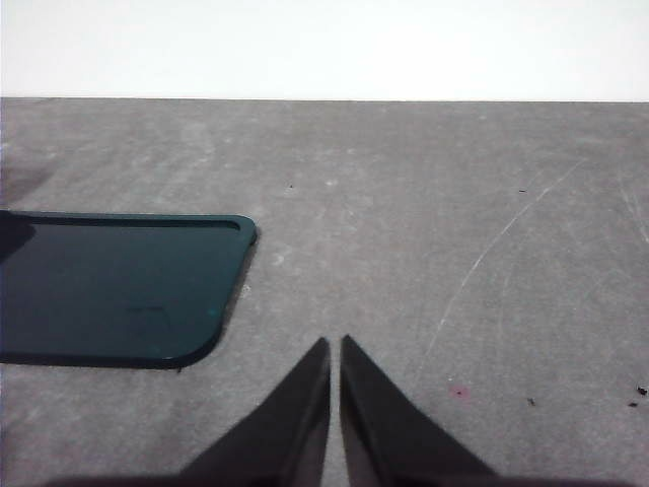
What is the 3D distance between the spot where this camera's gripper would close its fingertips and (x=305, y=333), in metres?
0.167

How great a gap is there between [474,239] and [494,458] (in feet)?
0.622

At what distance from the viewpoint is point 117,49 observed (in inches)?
26.45

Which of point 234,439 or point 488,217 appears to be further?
point 488,217

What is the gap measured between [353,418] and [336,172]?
0.400 meters

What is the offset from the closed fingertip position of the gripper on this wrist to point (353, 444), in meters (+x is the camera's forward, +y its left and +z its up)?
(-0.025, -0.003, -0.014)

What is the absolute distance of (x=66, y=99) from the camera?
70.5cm

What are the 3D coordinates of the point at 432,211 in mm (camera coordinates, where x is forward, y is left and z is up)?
(410, -90, 27)

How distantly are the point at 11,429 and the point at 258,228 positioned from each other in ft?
0.709

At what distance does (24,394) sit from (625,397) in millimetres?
325

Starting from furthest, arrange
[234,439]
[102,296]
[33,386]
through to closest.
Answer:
1. [102,296]
2. [33,386]
3. [234,439]

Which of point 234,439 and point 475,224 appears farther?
point 475,224

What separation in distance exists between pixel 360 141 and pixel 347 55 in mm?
175

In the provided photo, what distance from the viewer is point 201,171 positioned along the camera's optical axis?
1.597 feet

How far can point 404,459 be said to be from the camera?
69mm

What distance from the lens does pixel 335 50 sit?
2.129 ft

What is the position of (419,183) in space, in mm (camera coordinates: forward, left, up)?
(456, -87, 59)

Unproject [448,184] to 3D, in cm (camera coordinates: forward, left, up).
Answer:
(45.5, -11.6, 5.8)

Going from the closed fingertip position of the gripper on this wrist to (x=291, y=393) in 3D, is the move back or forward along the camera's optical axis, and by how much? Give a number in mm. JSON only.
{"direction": "back", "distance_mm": 33}

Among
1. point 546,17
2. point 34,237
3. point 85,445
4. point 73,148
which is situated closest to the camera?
point 85,445

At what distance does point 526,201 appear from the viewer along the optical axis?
1.388ft

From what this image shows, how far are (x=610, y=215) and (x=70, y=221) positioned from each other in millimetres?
470

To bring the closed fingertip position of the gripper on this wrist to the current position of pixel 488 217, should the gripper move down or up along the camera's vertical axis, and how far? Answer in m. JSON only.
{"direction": "up", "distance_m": 0.051}

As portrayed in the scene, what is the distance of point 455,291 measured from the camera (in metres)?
0.319

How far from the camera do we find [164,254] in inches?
14.02

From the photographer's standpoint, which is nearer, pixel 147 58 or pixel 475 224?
pixel 475 224

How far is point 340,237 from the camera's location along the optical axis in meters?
0.377
